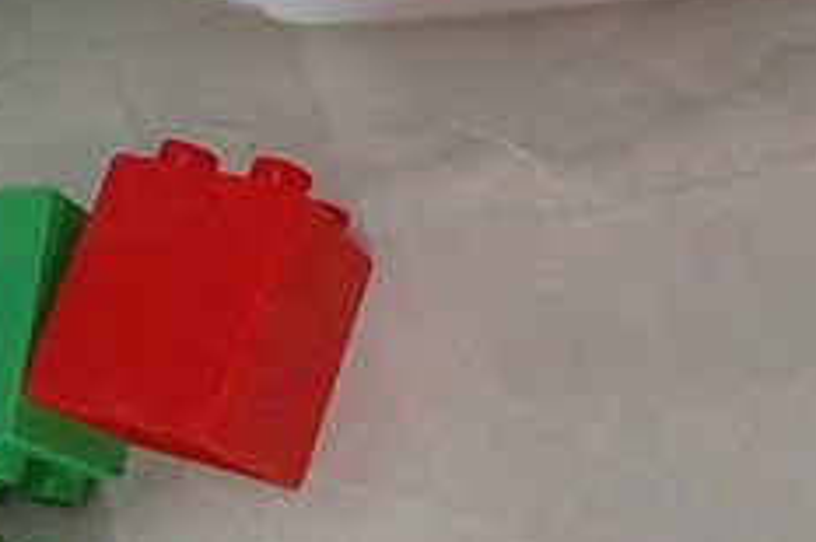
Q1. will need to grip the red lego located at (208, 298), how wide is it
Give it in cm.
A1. 4.2 cm

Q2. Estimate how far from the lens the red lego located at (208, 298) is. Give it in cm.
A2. 18.9 cm

